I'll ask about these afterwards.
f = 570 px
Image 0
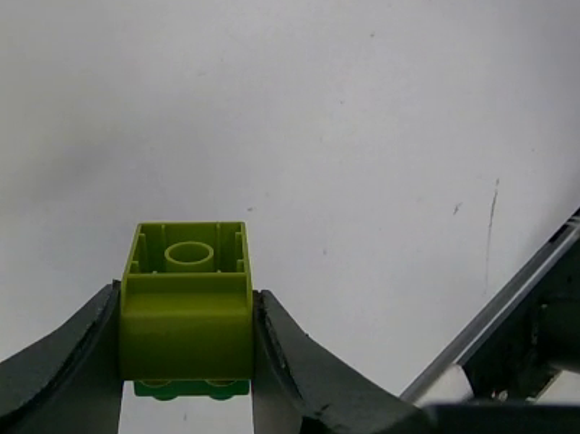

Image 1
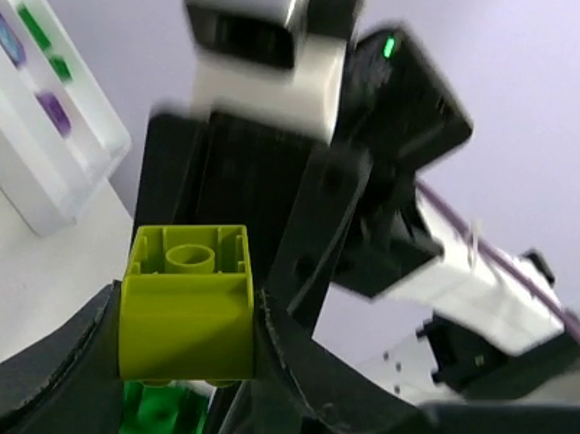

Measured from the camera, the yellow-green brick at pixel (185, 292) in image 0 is 14 cm away.
